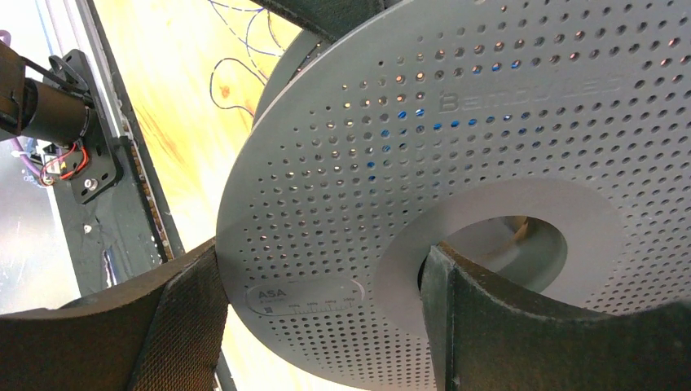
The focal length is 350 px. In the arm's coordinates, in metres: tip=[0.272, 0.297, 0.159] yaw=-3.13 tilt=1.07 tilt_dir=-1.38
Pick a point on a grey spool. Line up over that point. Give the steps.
Grey spool: at (526, 124)
Where the gripper would land: (328, 239)
Error right in the image ≈ 0.071 m
Error up in the image ≈ 0.026 m
Image right, in the arm's axes = (cos(yaw), sin(yaw)) = (cos(-3.13), sin(-3.13)) = (-1.000, -0.012)
Image up, in the arm's axes = (-sin(yaw), cos(yaw)) = (0.012, -1.000)
Move = error right × image right + error up × image up = 0.071 × (-1.000, -0.012) + 0.026 × (0.012, -1.000) = (-0.071, -0.027) m
New position = tip + move = (0.272, 0.297) + (-0.071, -0.027) = (0.201, 0.270) m
Distance to move = √((-0.071)² + (-0.027)²) = 0.076 m
Lined up already (within 0.02 m)? 0.076 ≥ 0.02, so no
